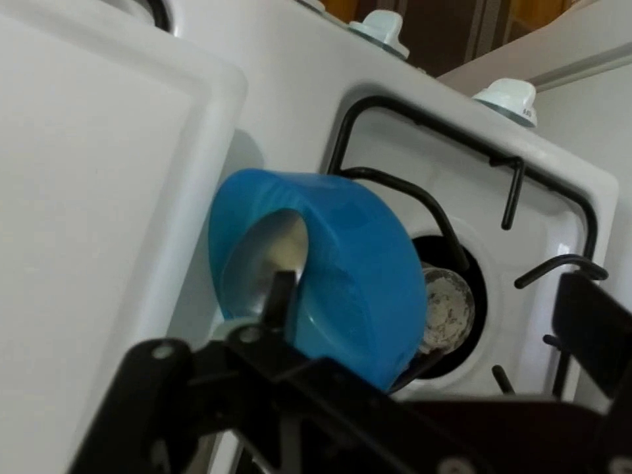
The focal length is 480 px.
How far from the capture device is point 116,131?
0.660ft

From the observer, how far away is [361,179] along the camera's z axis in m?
0.27

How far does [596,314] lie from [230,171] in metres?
0.18

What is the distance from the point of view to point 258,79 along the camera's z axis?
264 mm

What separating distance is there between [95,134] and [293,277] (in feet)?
0.36

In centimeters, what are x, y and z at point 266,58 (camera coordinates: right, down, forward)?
(-2.7, -9.8, 26.6)

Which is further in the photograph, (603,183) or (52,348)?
(603,183)

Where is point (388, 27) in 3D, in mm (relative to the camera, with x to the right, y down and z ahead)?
(51, -147, 338)

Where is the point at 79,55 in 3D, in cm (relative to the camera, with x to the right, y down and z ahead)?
(-9.4, -7.2, 19.6)

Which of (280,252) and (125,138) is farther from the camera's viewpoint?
(280,252)

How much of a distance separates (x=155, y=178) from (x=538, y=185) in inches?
10.87

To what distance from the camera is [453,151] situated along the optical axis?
327 mm

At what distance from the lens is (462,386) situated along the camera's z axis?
34.6cm

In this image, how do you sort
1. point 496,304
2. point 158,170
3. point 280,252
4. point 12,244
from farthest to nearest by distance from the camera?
point 496,304, point 280,252, point 158,170, point 12,244

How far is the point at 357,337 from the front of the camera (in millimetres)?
173

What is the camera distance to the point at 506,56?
62.2 centimetres

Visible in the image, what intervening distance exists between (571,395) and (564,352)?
35 millimetres

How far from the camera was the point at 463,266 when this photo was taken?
286mm

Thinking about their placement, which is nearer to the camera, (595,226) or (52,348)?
(52,348)

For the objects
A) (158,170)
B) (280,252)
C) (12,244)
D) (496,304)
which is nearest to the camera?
(12,244)

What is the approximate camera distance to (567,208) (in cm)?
36.5

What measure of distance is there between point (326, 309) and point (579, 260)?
22.1 centimetres

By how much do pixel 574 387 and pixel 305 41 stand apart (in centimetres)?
31.4
